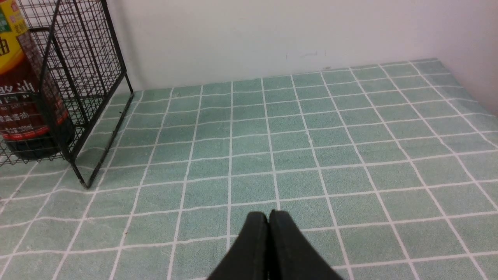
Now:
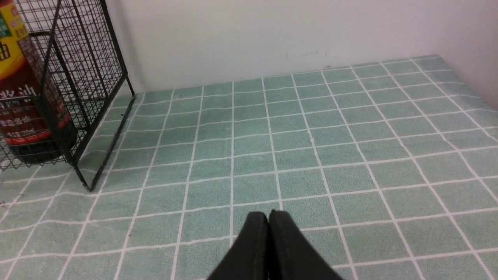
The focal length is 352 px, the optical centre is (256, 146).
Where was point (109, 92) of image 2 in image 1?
[107, 90]
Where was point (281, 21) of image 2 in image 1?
[281, 22]
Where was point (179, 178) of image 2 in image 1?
[177, 177]
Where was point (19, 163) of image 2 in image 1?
[16, 159]
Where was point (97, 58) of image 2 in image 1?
[96, 55]
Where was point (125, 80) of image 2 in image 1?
[124, 77]
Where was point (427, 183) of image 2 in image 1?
[424, 186]
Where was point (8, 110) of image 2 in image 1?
[6, 106]
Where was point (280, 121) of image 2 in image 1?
[279, 121]
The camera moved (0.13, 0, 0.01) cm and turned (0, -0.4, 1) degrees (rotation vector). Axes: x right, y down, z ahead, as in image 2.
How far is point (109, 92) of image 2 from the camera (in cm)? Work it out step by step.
Match in image 1: (107, 90)
Lens distortion: small
Corrected for the turn = (107, 90) rotated by (0, 0.4, -1) degrees = (109, 93)
Shift in y = 93 - 92 = 1 px, too small to triangulate
Depth ≈ 52.4 cm
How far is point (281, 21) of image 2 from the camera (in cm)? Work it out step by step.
Match in image 1: (281, 22)
Lens distortion: small
Corrected for the turn = (281, 22) rotated by (0, 0.4, -1) degrees = (281, 21)
Shift in x = 281 - 281 = 0 px, too small to triangulate
Depth ≈ 53.1 cm
